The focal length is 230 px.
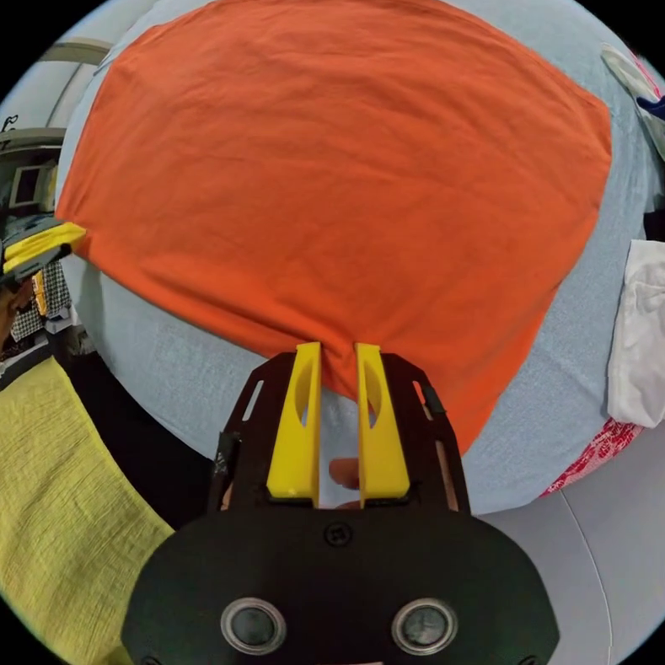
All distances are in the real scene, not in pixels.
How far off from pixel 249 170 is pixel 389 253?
153 millimetres

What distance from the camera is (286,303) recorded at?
8.50 inches

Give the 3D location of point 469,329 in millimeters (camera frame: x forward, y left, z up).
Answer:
(184, -120, 4)

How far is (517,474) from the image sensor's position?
23.9 centimetres

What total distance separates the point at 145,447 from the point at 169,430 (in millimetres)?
58

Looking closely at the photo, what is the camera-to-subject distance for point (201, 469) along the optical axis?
0.324 metres

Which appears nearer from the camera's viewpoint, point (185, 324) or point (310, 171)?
point (310, 171)

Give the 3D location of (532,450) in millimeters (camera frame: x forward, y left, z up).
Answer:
(223, -277, -156)

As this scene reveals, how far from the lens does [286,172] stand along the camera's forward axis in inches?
7.26

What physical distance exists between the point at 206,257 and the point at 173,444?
326mm

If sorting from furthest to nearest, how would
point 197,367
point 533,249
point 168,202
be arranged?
point 197,367 > point 168,202 > point 533,249

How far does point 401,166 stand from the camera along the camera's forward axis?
167 mm

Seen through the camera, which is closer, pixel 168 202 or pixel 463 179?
pixel 463 179

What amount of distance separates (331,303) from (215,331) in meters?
0.132

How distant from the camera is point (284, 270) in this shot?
21.0cm

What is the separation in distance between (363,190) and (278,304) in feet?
0.412

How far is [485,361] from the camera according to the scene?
0.188 meters

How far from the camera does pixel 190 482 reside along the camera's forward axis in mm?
305

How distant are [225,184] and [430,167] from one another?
0.615 feet

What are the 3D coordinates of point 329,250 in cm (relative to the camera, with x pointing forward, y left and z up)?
(19.8, 0.3, 7.1)

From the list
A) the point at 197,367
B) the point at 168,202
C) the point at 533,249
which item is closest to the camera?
the point at 533,249

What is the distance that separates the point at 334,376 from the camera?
221mm

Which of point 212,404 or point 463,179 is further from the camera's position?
point 212,404
